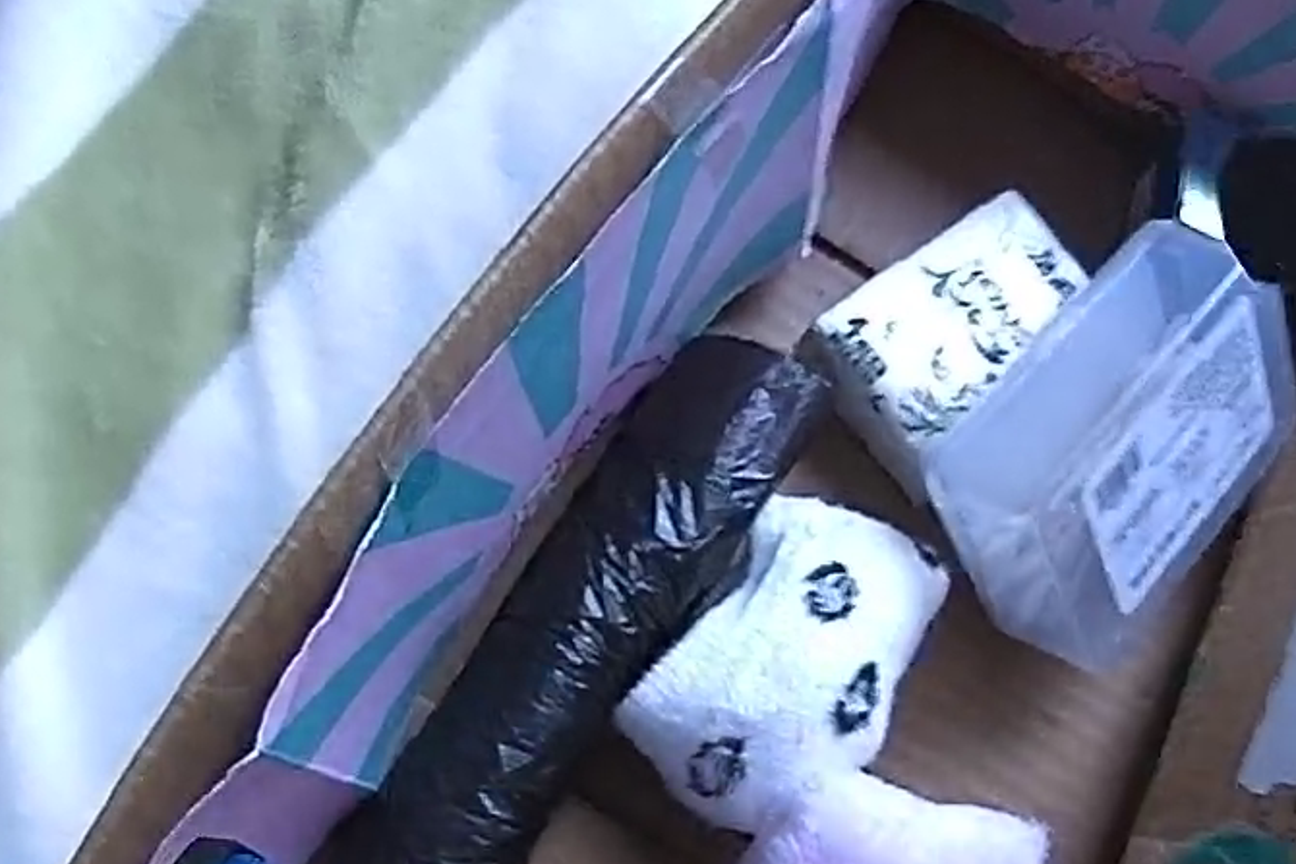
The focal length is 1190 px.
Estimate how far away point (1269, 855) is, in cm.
19.9
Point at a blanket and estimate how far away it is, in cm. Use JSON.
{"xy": [53, 107], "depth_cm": 23.9}
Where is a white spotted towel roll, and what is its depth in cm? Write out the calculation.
Position in the image: (790, 665)
Edges: (687, 810), (894, 531)
Size in pixels = √((894 − 687)² + (810 − 531)²) = 347 px
True size ≈ 6.9 cm
Distance from the camera = focal length × true size ÷ size in pixels = 1190 × 6.9 ÷ 347 = 23.7 cm
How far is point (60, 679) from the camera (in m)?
0.212
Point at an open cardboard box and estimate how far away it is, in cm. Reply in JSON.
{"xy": [1146, 863], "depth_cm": 22.9}
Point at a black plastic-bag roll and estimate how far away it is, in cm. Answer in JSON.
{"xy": [577, 665], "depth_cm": 21.5}
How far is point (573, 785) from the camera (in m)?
0.232
